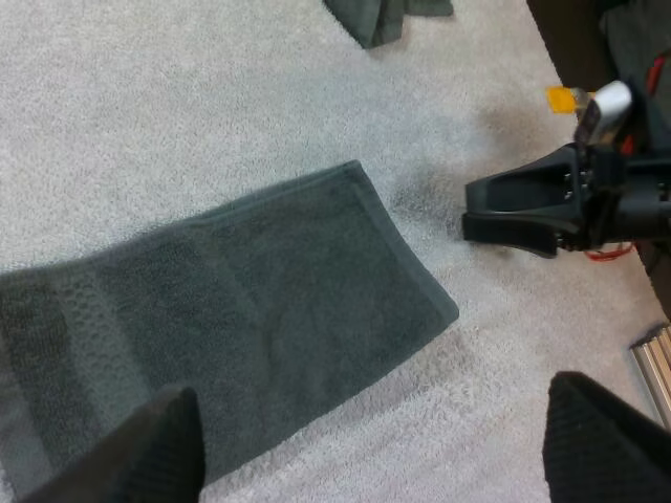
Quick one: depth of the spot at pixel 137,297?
14.0 in
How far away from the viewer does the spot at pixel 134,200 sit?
14.7 in
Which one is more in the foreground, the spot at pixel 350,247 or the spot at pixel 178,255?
the spot at pixel 178,255
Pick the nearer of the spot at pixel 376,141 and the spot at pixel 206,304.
the spot at pixel 206,304
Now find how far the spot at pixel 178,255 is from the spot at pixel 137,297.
1.4 in
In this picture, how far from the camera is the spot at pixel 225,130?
16.6 in
